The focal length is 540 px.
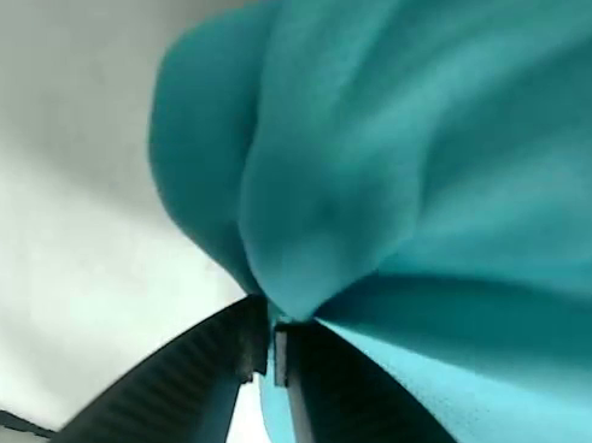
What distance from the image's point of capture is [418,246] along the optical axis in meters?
0.107

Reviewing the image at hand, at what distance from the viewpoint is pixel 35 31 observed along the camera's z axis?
0.101 metres

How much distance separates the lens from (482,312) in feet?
0.376

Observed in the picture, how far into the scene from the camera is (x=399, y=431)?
0.087 m

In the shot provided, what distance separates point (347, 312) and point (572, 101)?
2.48 inches

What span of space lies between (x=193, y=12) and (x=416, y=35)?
37mm

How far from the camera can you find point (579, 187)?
0.091 m

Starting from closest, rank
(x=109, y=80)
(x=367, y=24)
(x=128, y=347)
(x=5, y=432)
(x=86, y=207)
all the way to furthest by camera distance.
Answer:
(x=367, y=24)
(x=109, y=80)
(x=86, y=207)
(x=128, y=347)
(x=5, y=432)

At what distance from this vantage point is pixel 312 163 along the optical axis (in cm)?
10.0

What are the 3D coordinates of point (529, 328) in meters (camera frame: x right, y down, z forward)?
(0.049, 0.022, 0.113)

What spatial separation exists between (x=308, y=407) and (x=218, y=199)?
4.7 centimetres

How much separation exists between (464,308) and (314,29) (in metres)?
0.066

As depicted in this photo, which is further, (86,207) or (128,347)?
(128,347)

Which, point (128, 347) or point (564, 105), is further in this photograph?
point (128, 347)

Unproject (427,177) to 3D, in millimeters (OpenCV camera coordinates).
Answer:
(23, -8, 97)

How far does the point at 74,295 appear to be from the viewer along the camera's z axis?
0.157 metres

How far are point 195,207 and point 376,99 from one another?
0.161 ft

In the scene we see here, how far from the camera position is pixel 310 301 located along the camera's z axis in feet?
0.394

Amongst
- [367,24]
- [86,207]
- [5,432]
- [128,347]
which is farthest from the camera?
[5,432]

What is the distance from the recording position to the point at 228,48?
0.309ft

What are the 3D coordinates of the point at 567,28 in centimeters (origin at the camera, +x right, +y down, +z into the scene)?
(3.9, -2.8, 7.9)

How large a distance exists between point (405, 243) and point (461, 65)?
3.6 centimetres
